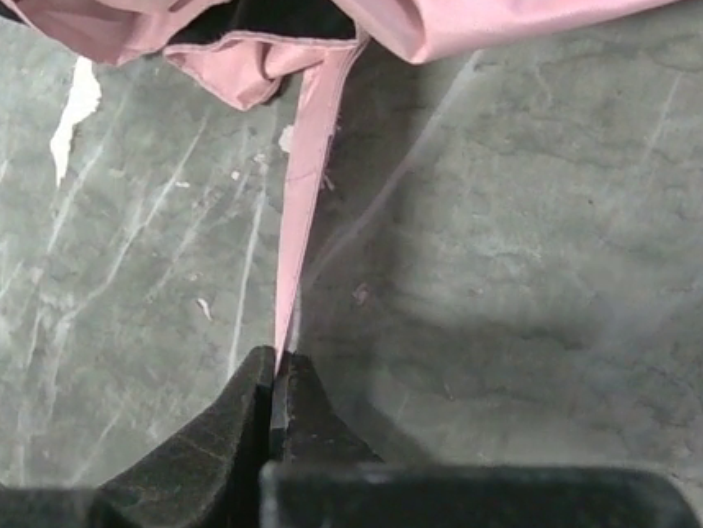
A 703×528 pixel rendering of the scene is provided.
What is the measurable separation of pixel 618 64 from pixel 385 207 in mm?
49

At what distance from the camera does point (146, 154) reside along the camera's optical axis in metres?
0.18

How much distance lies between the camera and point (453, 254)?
13.4 cm

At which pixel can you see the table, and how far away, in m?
[669,271], 0.114 m

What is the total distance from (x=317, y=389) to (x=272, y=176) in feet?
0.19

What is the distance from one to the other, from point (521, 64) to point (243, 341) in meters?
0.09

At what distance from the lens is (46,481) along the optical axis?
21.0cm

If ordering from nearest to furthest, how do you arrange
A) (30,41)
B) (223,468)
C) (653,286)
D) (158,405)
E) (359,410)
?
(223,468) < (653,286) < (359,410) < (158,405) < (30,41)

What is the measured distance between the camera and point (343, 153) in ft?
0.49

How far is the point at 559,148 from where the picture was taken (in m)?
0.12

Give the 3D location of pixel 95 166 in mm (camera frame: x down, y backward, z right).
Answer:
(-27, -195, -72)

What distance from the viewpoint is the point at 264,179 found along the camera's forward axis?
0.16 m

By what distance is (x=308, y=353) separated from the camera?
15.4 cm

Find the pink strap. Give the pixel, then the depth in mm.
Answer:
[310,207], 147 mm

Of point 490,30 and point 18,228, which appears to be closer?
point 490,30

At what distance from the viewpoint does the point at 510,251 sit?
0.421 ft

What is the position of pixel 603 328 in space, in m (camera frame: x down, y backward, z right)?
(0.011, -0.119, 0.041)

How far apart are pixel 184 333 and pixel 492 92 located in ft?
0.31

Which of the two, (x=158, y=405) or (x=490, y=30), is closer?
(x=490, y=30)
